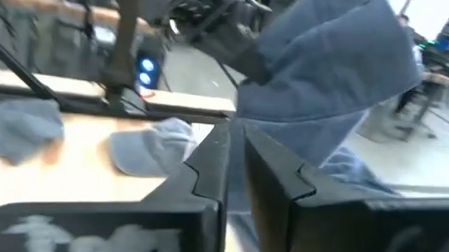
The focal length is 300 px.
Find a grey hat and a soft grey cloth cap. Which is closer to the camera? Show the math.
Grey hat: pixel (149, 151), depth: about 66.0 cm
Soft grey cloth cap: pixel (5, 129), depth: about 57.8 cm
Compare the depths: 57.8 < 66.0
Closer: soft grey cloth cap
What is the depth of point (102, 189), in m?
0.57
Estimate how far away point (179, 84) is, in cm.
327.9
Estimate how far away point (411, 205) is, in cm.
3.5
